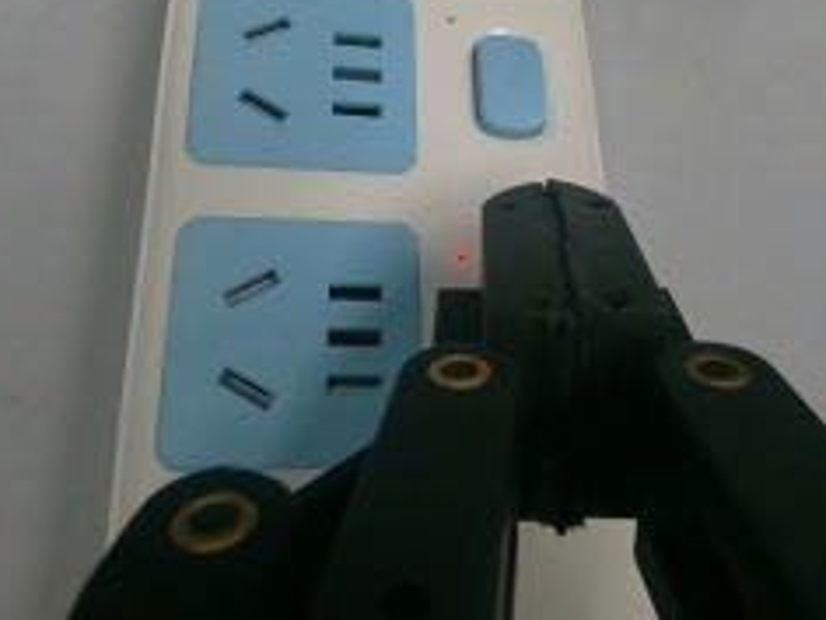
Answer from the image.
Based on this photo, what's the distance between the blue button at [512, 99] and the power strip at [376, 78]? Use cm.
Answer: 2.3 centimetres.
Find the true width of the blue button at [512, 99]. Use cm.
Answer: 1.2 centimetres.
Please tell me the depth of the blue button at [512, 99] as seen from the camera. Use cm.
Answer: 12.5 centimetres.
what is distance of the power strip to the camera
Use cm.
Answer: 12.4 centimetres.
